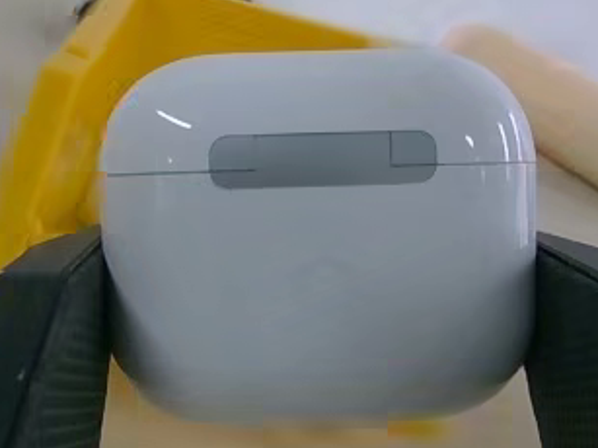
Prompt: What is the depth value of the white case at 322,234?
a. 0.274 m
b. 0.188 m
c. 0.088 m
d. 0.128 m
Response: c

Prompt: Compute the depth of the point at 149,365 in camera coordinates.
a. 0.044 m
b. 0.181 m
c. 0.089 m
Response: c

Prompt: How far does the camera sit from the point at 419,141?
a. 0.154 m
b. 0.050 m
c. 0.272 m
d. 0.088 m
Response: d

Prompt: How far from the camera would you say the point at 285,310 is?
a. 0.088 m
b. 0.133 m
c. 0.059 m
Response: a

